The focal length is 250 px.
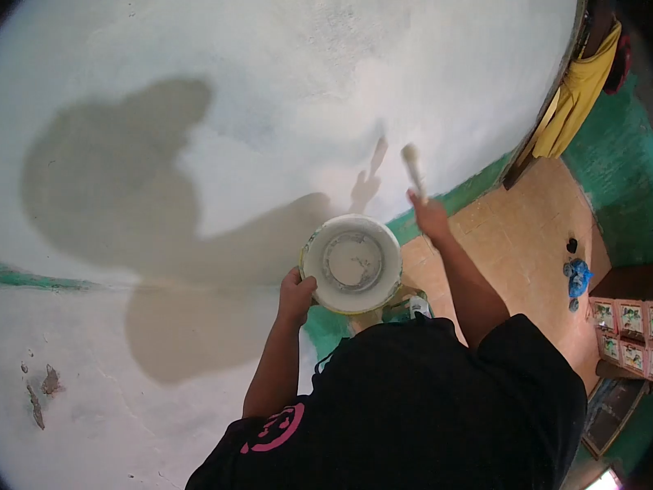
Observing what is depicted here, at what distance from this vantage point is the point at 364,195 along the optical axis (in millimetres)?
781

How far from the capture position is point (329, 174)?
596mm

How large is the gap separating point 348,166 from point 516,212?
179.7 centimetres

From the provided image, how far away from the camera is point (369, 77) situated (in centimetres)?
35.4

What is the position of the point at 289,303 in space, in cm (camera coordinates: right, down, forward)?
(-6.4, 10.1, 42.7)

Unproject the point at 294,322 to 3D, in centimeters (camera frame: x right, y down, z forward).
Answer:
(-5.6, 13.6, 42.6)

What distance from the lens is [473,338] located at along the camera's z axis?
1.312 feet

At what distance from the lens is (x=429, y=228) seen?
1.491 feet

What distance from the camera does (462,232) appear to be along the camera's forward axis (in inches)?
71.03

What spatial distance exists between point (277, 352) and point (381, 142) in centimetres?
51.0

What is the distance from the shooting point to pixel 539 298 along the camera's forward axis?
1605 millimetres

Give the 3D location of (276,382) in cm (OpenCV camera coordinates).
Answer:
(-8.7, 24.8, 39.8)

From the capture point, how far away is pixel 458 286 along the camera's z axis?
424 mm

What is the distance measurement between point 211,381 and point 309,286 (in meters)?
0.523

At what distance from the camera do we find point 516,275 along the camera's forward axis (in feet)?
5.239
